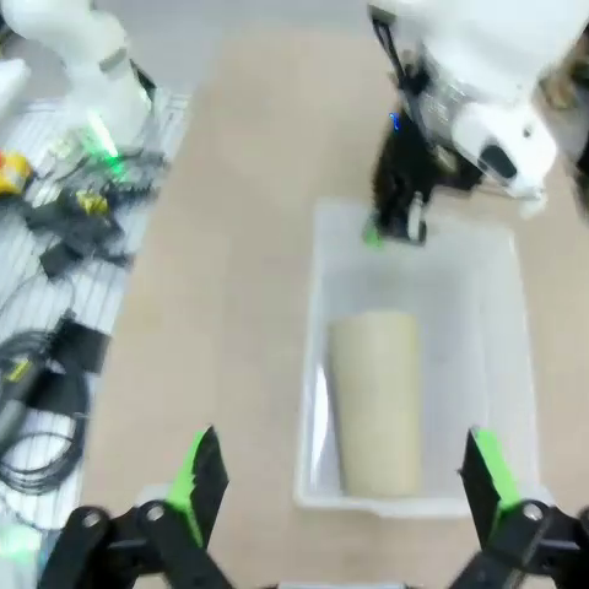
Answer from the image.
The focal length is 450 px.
### Please give distance of the basket at [315, 368] from the cup at [376, 394]. [m] Just the number.
0.100

### Any idea how wide the cup is? [m] Just the number.
0.076

### Of the cup and the basket, which has the smaller depth?
cup

### Length of the cup? [m] Just the number.
0.159

